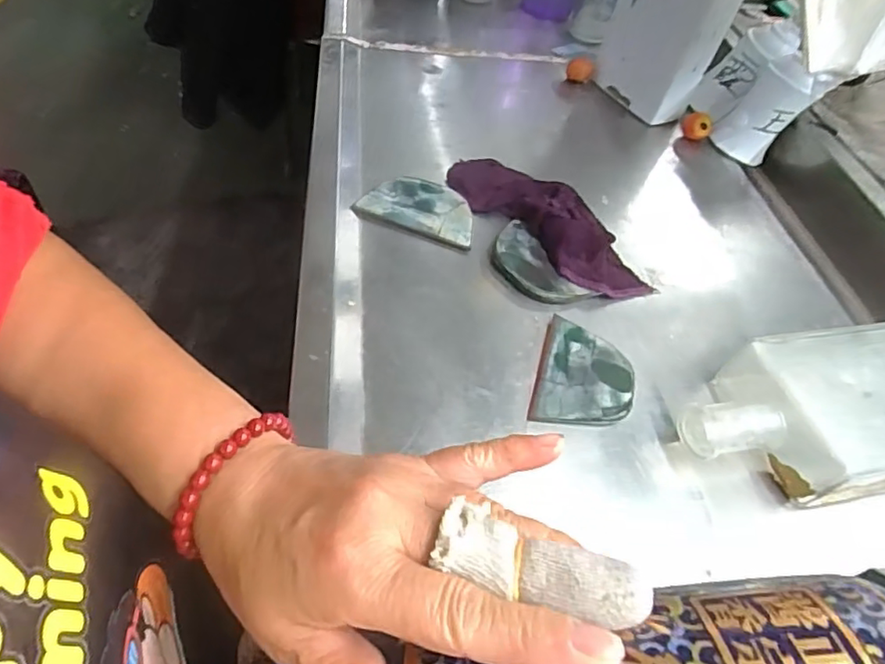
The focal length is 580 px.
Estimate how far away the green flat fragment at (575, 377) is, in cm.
37.8
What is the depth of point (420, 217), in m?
0.471
